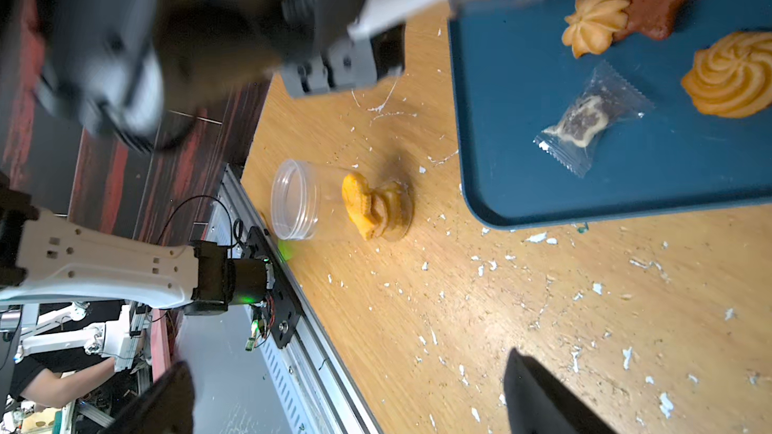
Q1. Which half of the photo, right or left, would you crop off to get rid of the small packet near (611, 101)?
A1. Right

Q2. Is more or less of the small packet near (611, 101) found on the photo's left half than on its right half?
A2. Less

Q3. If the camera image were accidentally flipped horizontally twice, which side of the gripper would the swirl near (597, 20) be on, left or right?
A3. Right

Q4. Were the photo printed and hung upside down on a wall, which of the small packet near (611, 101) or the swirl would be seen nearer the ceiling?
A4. The small packet

